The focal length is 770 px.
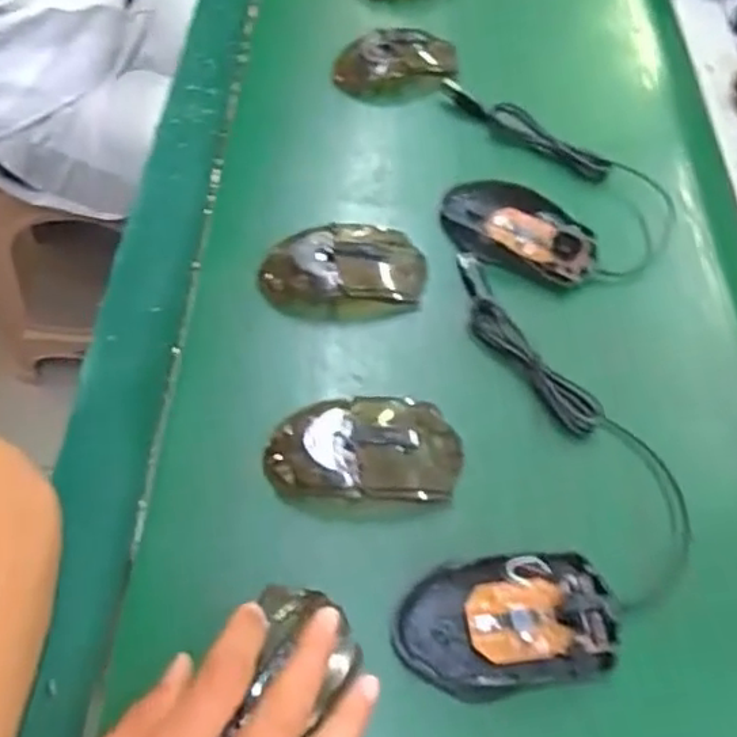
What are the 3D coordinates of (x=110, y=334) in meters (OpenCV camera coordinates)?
(-0.160, -0.022, 0.471)

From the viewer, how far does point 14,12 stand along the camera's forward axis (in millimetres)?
783

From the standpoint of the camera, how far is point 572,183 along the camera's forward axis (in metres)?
0.587

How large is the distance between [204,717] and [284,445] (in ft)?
0.509

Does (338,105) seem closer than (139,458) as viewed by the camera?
No

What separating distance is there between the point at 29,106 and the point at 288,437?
0.607 metres

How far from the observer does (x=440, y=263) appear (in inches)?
20.86

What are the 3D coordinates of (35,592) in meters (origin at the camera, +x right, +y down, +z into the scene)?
(-0.148, 0.098, 0.352)

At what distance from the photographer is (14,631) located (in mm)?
341

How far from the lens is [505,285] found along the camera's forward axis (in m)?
0.538

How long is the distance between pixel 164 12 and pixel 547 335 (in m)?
0.725

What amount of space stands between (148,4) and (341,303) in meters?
0.676

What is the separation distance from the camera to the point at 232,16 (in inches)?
25.79

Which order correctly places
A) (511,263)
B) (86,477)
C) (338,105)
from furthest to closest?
(338,105)
(511,263)
(86,477)

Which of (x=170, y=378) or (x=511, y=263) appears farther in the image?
(x=511, y=263)

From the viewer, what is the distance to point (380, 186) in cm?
56.5

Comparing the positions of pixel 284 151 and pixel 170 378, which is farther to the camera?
pixel 284 151

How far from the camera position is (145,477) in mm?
436

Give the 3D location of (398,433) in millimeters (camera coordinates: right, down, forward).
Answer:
(16, 34, 437)

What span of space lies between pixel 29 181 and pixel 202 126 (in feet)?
1.395

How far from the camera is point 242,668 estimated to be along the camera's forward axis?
0.342m

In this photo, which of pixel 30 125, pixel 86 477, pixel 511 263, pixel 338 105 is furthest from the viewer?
pixel 30 125

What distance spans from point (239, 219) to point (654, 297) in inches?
11.77
